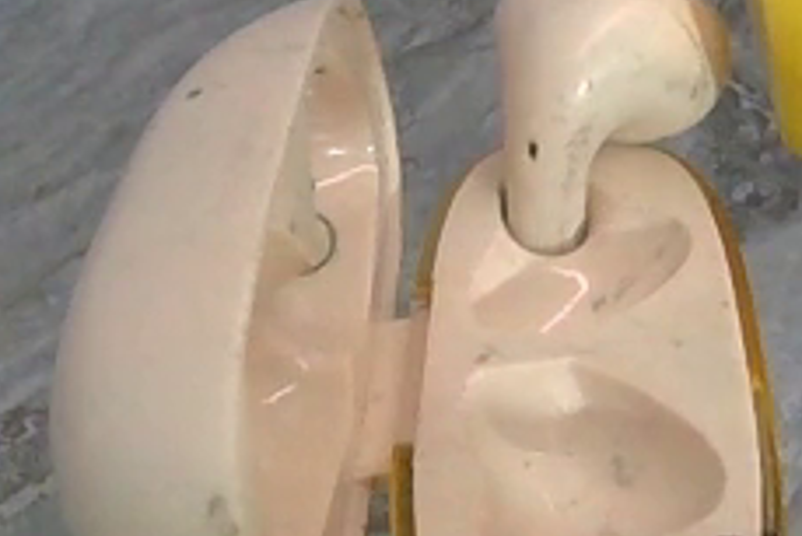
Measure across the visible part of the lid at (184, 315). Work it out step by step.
Real span ≈ 1.8 cm
Edges: (74, 302), (370, 339)
Span in the image = √((370 − 74)² + (339 − 302)²) = 298 px
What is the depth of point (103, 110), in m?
0.590
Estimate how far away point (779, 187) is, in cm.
50.3
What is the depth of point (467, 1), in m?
0.640
